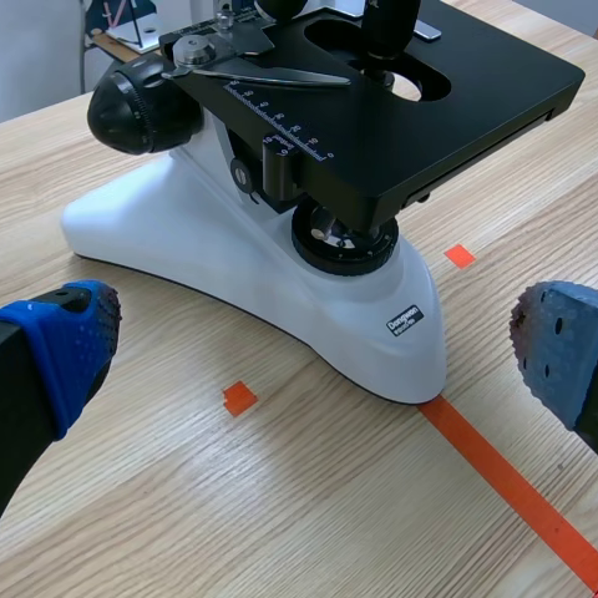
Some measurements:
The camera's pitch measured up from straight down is 36°.
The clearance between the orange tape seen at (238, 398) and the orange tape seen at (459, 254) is 19.6 cm.
